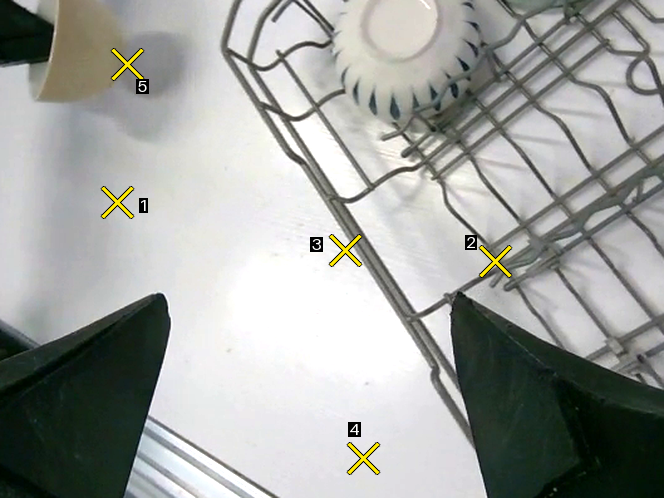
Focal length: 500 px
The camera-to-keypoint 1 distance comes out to 22.1 in.
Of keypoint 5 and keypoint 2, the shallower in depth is keypoint 2.
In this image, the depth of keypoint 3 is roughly 16.9 in.
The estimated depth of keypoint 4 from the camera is 16.5 in.
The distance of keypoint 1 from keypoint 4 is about 15.1 in.
